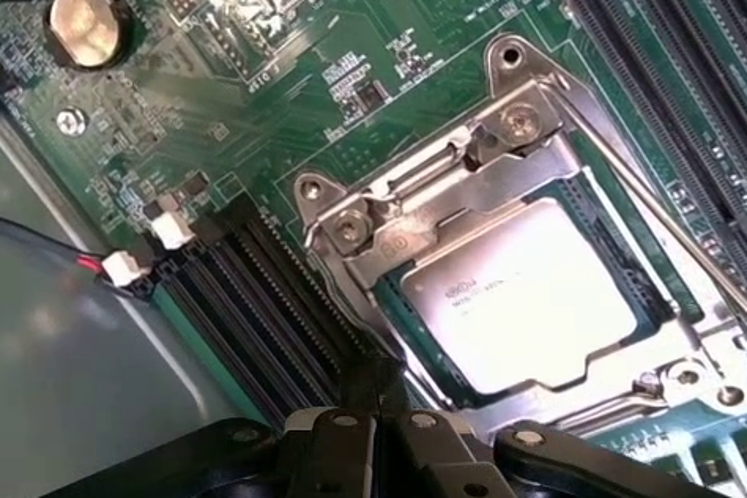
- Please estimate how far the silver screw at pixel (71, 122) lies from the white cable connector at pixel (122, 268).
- Around 44 mm.
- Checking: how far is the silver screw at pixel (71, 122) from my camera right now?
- Around 170 mm.
